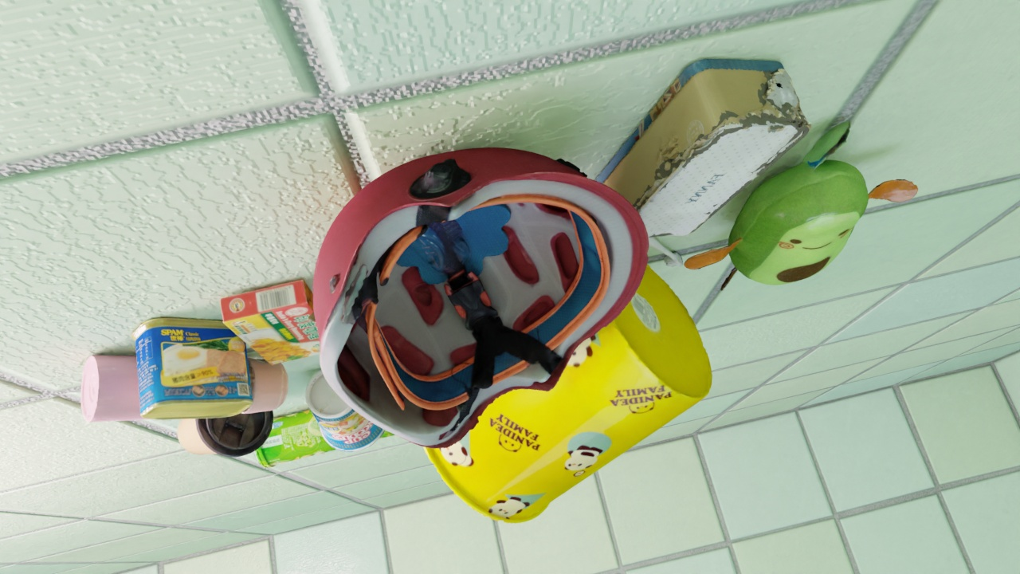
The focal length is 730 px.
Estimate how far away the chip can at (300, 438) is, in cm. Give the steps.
Edge pixels: (256, 455), (324, 437)
Physical size parallel to the image plane ≈ 10.5 cm
Size in the image = sqrt((324 - 256)^2 + (455 - 437)^2) = 70 px
Depth = focal length * physical size / size in the image = 730 * 10.5 / 70 = 109.5 cm
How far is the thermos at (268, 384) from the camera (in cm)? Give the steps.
Edge pixels: (81, 387), (287, 387)
Physical size parallel to the image plane ≈ 22.1 cm
Size in the image = 287 - 81 = 206 px
Depth = focal length * physical size / size in the image = 730 * 22.1 / 206 = 78.3 cm
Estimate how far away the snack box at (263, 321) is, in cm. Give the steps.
Edge pixels: (222, 322), (312, 302)
Physical size parallel to the image plane ≈ 9.1 cm
Size in the image = sqrt((312 - 222)^2 + (322 - 302)^2) = 92 px
Depth = focal length * physical size / size in the image = 730 * 9.1 / 92 = 72.2 cm
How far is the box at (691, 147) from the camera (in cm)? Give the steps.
Edge pixels: (624, 198), (781, 63)
Physical size parallel to the image plane ≈ 16.0 cm
Size in the image = sqrt((781 - 624)^2 + (198 - 63)^2) = 207 px
Depth = focal length * physical size / size in the image = 730 * 16.0 / 207 = 56.4 cm
